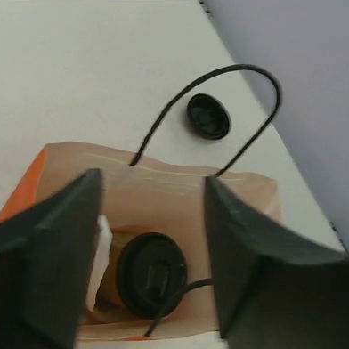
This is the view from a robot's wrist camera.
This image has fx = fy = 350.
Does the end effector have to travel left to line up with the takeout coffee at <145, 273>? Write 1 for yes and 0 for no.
1
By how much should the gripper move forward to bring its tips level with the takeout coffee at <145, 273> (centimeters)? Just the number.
4.0
